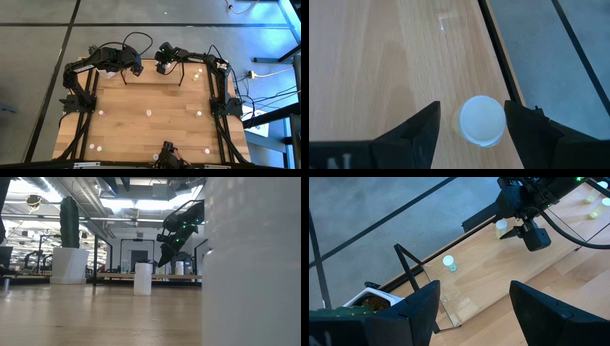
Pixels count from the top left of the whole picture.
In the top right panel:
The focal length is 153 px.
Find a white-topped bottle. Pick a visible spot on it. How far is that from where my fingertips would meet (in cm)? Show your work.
Where the fingertips would meet: pixel (473, 108), depth ≈ 10.9 cm
White-topped bottle: pixel (481, 120), depth ≈ 8.2 cm
Ahead = object depth - fingertip depth = 8.2 - 10.9 = -2.7 cm
Right of the fingertips ≈ 0.2 cm
Down from the fingertips ≈ 0.2 cm
Straight-line distance = √(ahead² + right² + down²) = √((-2.7)² + 0.2² + 0.2²) = 2.7 cm
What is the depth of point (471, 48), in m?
0.163
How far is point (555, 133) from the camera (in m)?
0.063
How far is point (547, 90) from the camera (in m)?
1.166
